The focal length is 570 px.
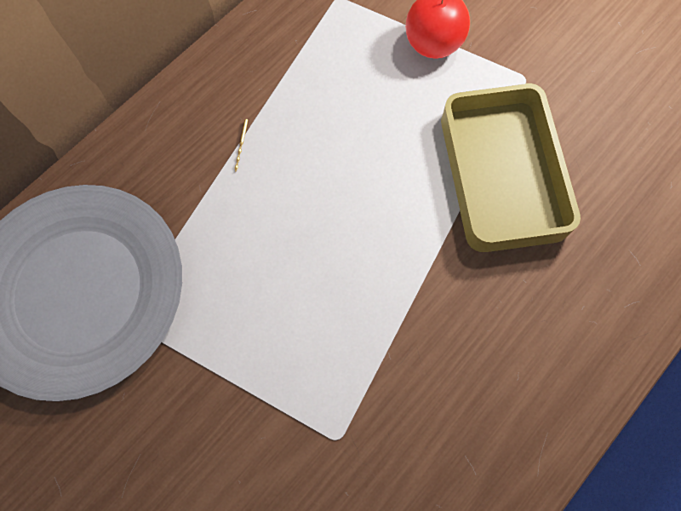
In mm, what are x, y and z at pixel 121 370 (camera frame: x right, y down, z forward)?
(-223, 117, 585)

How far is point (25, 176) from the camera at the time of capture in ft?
3.141

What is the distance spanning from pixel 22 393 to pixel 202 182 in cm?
28.8

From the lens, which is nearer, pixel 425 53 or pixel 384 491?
pixel 384 491

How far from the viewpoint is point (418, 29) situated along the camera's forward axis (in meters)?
0.663

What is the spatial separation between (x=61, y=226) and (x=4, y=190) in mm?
386

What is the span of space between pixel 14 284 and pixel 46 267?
0.037 m

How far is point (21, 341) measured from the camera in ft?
1.989

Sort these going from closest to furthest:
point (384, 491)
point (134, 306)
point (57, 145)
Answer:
point (384, 491), point (134, 306), point (57, 145)

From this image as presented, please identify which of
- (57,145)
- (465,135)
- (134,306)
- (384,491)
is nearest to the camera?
(384,491)

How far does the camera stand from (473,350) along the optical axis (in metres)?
0.602

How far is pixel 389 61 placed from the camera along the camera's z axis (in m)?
0.713

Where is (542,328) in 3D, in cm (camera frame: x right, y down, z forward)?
(21.4, 7.7, 60.7)

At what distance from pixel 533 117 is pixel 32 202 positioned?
1.916ft

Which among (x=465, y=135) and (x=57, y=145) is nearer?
(x=465, y=135)

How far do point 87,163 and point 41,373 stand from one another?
0.246 m

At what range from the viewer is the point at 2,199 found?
3.117 feet

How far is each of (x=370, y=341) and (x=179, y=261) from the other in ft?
0.729

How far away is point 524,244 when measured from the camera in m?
0.626

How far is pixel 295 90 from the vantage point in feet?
2.305

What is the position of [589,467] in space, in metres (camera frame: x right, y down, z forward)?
(0.244, 0.208, 0.564)

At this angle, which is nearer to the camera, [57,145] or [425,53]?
[425,53]

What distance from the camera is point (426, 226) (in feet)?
2.112
